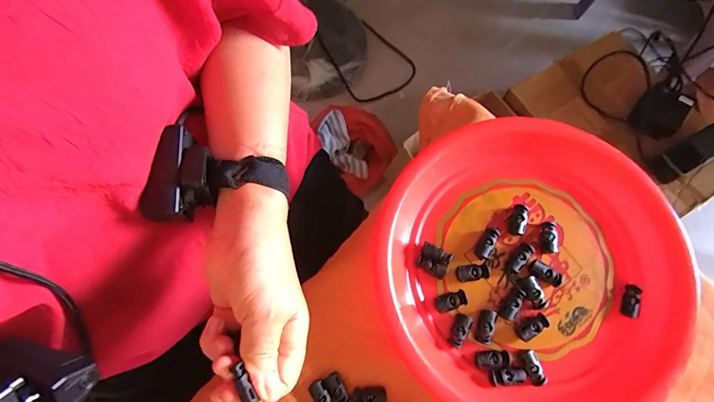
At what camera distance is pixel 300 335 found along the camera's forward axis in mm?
268

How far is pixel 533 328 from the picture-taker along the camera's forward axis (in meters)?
0.311

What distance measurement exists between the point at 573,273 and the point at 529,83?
0.596 metres

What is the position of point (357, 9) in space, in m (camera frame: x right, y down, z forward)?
(0.002, -0.545, 1.079)

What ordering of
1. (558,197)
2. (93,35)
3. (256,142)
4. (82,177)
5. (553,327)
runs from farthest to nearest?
(558,197) > (553,327) > (256,142) > (82,177) > (93,35)

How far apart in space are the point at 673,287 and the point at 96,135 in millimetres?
428

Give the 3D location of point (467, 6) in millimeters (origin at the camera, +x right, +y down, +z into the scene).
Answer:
(318, -557, 1083)

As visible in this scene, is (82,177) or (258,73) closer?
(82,177)

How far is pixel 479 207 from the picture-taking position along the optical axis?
34.8 cm

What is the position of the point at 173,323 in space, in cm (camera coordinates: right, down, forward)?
(-16.7, 11.2, 34.6)

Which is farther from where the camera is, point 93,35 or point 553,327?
point 553,327

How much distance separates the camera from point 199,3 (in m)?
0.233

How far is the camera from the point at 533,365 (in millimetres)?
307

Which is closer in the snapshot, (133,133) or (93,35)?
(93,35)

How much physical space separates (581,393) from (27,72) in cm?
40.9

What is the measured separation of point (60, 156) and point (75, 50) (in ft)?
0.195

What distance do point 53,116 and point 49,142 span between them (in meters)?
0.016

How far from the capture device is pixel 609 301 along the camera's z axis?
1.075 feet

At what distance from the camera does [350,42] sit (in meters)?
0.983

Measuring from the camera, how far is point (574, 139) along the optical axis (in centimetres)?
34.6

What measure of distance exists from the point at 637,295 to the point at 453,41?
96.0cm

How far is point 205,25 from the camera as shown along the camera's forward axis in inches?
9.91

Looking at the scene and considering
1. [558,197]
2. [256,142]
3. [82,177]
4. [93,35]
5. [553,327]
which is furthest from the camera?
[558,197]
